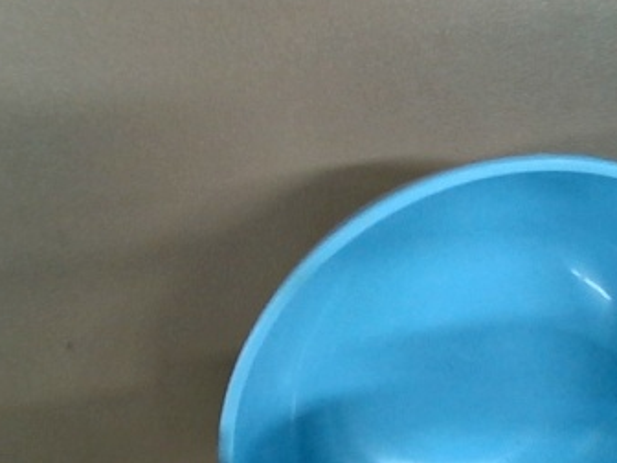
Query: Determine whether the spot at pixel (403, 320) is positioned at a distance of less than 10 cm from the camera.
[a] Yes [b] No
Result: b
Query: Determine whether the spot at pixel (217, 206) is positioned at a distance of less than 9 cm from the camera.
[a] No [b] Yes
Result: a
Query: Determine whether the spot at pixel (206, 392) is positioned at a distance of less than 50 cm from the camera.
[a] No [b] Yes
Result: b
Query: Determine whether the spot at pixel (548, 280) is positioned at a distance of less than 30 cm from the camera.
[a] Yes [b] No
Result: a
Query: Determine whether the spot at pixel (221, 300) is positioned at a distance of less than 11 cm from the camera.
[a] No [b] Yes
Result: a
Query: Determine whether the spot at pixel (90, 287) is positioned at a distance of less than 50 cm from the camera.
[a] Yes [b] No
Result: a
